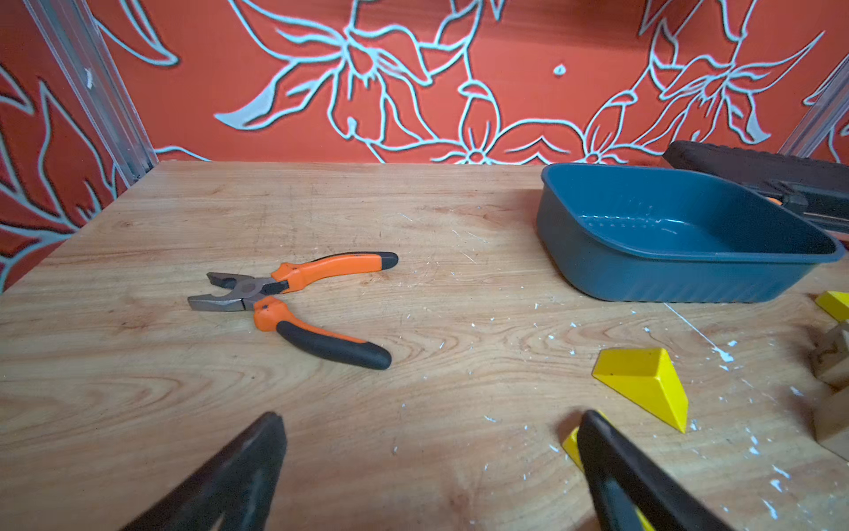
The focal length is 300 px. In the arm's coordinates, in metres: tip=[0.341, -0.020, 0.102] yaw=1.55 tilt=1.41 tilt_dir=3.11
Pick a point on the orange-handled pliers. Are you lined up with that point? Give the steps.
Orange-handled pliers: pixel (252, 292)
Spot straight below the gripper: (417, 519)
Offset right in the picture ≈ -0.132 m
Offset up in the picture ≈ 0.122 m
Picture right, in the arm's axes = (cos(yaw), sin(yaw)) = (cos(1.55), sin(1.55)) = (0.021, 1.000)
Picture up, in the arm's axes = (-sin(yaw), cos(yaw)) = (-1.000, 0.021)
Move = offset right * picture right + offset up * picture up = -0.132 * (0.021, 1.000) + 0.122 * (-1.000, 0.021) = (-0.125, -0.129) m
New position = tip + move = (0.341, -0.020) + (-0.125, -0.129) = (0.216, -0.149) m
Distance to move = sqrt((-0.125)^2 + (-0.129)^2) = 0.180 m
Lined up (within 0.02 m)? 0.180 >= 0.02, so no
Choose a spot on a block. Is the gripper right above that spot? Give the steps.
Block: pixel (638, 371)
Spot straight below the gripper: (417, 519)
Offset right in the picture ≈ 0.144 m
Offset up in the picture ≈ 0.070 m
Picture right, in the arm's axes = (cos(yaw), sin(yaw)) = (cos(1.55), sin(1.55)) = (0.021, 1.000)
Picture up, in the arm's axes = (-sin(yaw), cos(yaw)) = (-1.000, 0.021)
Move = offset right * picture right + offset up * picture up = 0.144 * (0.021, 1.000) + 0.070 * (-1.000, 0.021) = (-0.067, 0.145) m
New position = tip + move = (0.341, -0.020) + (-0.067, 0.145) = (0.274, 0.125) m
Distance to move = sqrt((-0.067)^2 + 0.145^2) = 0.160 m
Lined up (within 0.02 m)? 0.160 >= 0.02, so no
